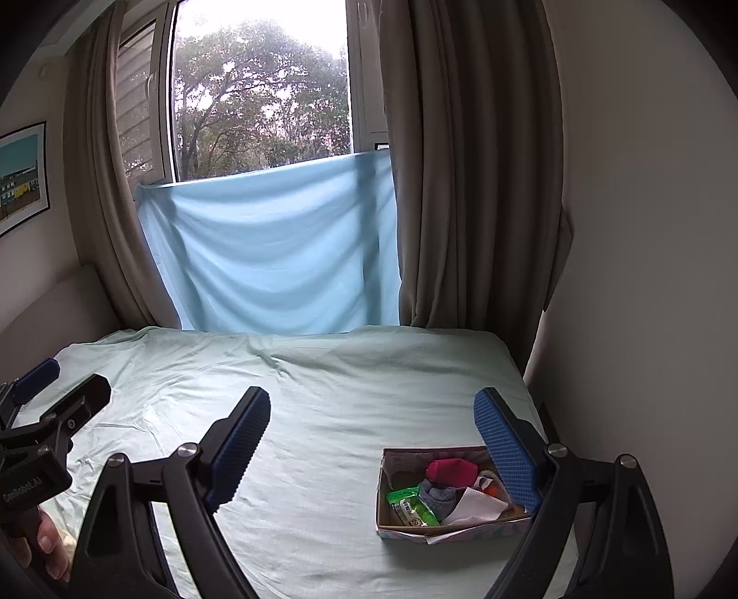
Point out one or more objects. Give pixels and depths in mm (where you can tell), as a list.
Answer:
- blue cloth (277, 249): 1056 mm
- small open cardboard box (455, 532): 338 mm
- pink rolled cloth (450, 471): 449 mm
- green packet (411, 507): 400 mm
- wall (646, 277)
- grey sock (438, 496): 418 mm

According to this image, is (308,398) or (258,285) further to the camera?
(258,285)

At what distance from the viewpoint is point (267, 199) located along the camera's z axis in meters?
0.96

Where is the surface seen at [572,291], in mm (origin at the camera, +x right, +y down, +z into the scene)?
(597, -67, 664)

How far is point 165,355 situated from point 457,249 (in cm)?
113.7

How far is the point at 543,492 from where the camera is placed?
6.0 cm

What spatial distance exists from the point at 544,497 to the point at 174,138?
155.9 cm

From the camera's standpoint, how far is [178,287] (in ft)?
3.88

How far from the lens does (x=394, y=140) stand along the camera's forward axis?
0.67 metres

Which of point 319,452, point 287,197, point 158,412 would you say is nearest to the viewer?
point 319,452

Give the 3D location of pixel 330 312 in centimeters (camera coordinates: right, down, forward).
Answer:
(-15.3, -0.8, 119.0)

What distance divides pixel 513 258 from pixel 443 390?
0.48 meters

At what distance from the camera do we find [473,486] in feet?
1.41

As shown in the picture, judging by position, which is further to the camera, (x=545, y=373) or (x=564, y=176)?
(x=545, y=373)

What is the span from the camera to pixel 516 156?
0.64 m

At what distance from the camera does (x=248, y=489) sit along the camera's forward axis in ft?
1.66

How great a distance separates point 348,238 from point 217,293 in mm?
659

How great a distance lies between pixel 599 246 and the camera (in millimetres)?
517
